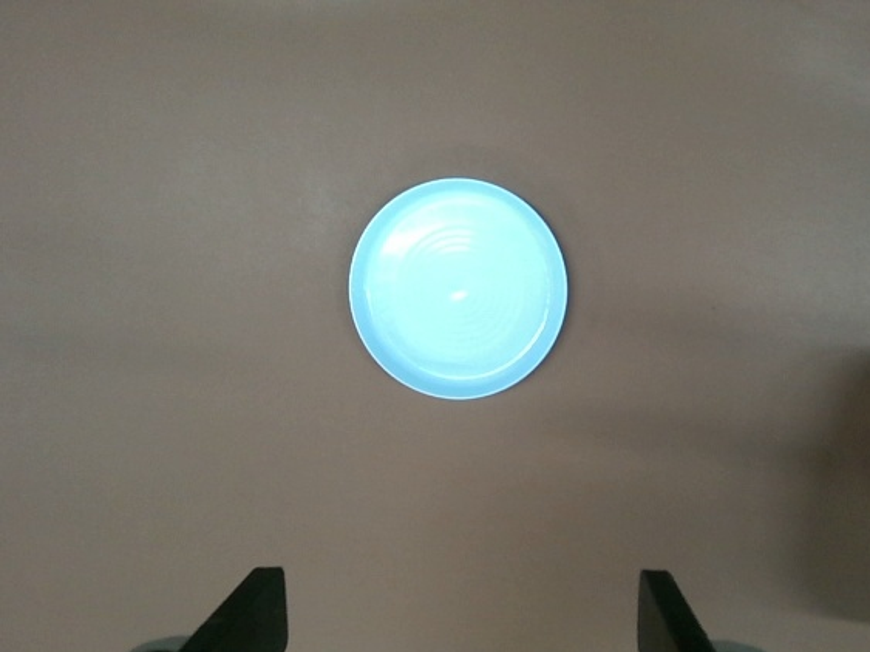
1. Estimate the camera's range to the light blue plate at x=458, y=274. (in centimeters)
51.3
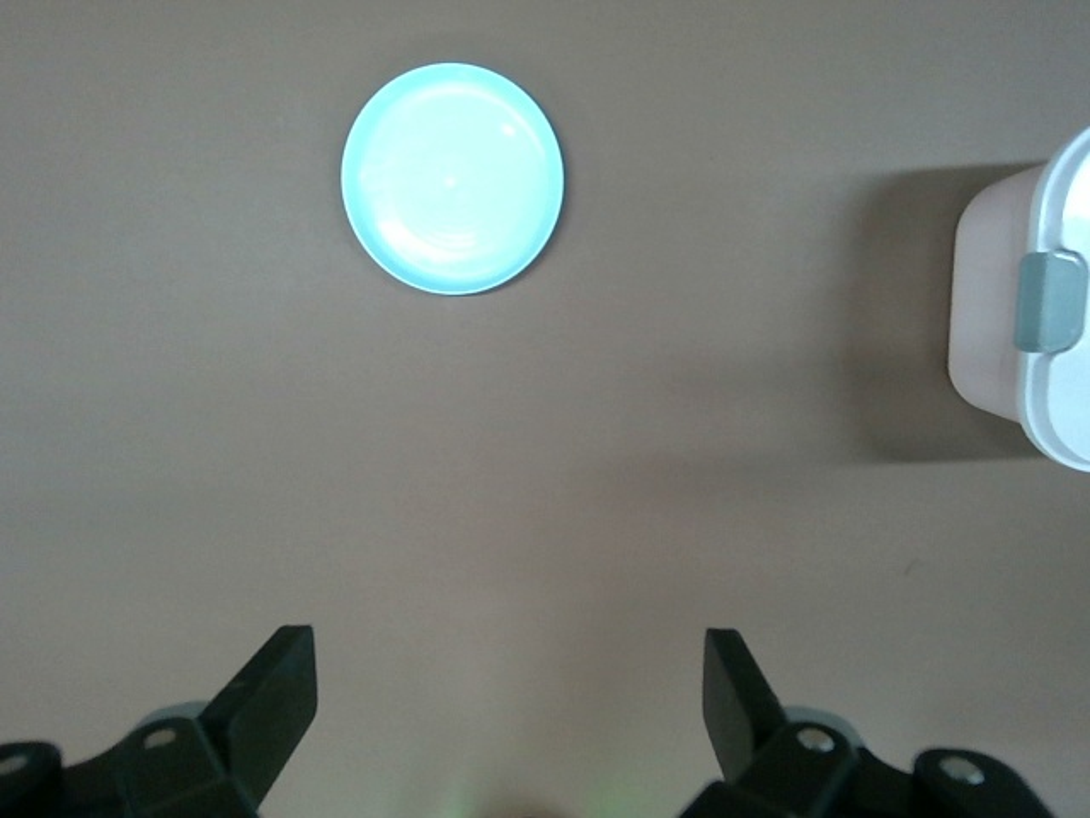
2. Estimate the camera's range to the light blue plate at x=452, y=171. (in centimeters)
55.6
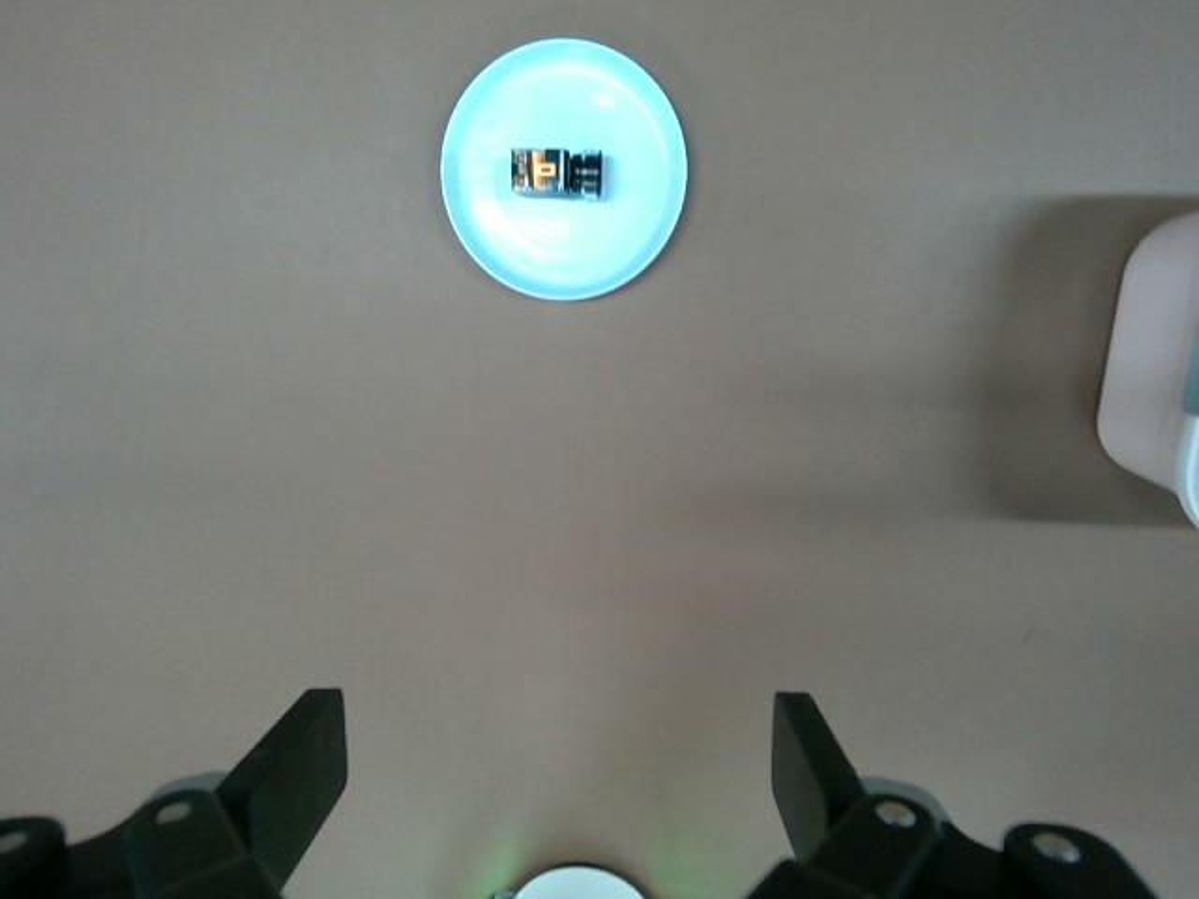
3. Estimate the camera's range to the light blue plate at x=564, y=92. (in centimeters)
53.7
